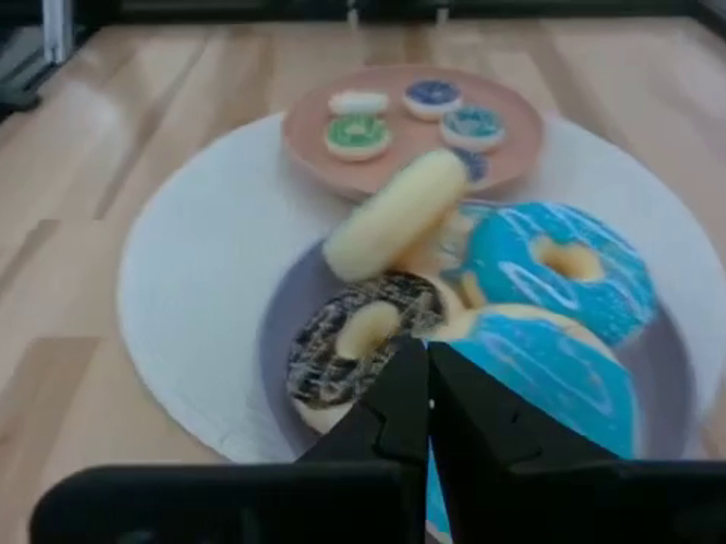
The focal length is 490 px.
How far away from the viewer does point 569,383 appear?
0.14m

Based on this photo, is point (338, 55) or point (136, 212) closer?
point (136, 212)

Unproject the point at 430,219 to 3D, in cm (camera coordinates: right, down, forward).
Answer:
(3.0, -2.3, 21.8)

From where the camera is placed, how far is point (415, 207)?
0.21 metres

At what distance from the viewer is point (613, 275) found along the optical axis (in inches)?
7.70

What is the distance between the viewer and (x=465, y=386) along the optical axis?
81 mm

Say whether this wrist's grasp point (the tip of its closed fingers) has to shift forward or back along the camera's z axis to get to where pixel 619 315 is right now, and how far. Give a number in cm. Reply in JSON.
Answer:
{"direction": "forward", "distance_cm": 7.4}

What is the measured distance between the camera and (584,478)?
0.132 ft

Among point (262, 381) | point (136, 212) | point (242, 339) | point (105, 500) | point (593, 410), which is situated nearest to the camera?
point (105, 500)

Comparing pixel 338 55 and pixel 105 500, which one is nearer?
pixel 105 500

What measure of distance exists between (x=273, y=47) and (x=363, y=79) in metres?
0.17

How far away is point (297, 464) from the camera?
1.43 inches

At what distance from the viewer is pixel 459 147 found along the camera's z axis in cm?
35.8

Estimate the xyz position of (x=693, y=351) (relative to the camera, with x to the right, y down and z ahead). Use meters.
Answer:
(0.167, 0.040, 0.241)

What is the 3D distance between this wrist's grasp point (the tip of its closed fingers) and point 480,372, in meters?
0.02

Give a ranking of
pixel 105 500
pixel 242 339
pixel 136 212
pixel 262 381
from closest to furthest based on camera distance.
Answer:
pixel 105 500, pixel 262 381, pixel 242 339, pixel 136 212

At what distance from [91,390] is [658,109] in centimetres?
47.8

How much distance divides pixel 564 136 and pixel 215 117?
293 millimetres

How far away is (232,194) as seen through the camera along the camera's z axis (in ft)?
1.14

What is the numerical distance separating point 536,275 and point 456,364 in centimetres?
11.3

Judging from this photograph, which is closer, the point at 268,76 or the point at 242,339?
the point at 242,339

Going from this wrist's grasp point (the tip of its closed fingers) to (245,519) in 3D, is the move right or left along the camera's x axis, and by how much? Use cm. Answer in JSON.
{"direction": "left", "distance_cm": 2.3}

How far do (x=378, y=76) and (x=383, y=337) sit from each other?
0.31 metres

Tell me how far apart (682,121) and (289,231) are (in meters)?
0.35

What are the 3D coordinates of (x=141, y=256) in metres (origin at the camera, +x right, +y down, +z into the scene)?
(-0.135, -0.010, 0.304)

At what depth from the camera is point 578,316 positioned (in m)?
0.18

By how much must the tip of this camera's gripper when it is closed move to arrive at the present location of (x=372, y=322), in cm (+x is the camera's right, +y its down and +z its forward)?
(-1.0, 0.2, 9.8)
